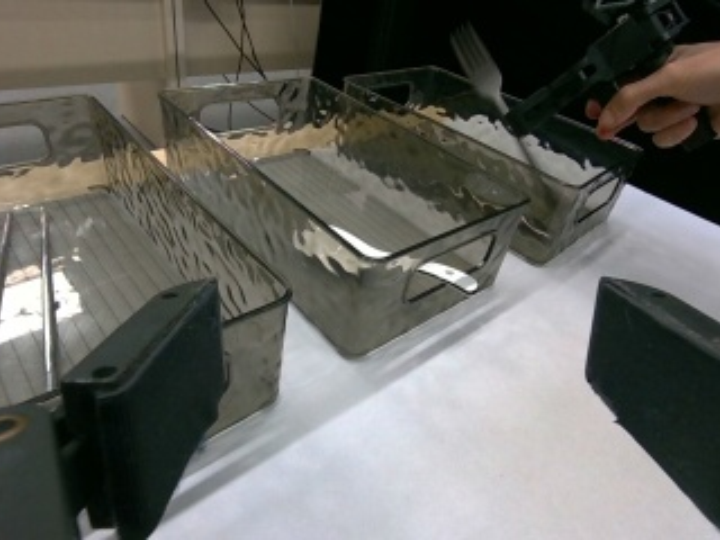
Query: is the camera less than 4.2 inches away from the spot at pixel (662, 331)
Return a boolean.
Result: true
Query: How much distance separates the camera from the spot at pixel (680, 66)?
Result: 13.6 inches
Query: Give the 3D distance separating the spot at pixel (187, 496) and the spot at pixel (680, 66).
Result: 16.3 inches
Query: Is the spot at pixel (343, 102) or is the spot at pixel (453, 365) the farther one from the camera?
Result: the spot at pixel (343, 102)
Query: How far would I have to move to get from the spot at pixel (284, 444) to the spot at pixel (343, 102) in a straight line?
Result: 12.6 inches
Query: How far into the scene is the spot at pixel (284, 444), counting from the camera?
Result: 9.6 inches
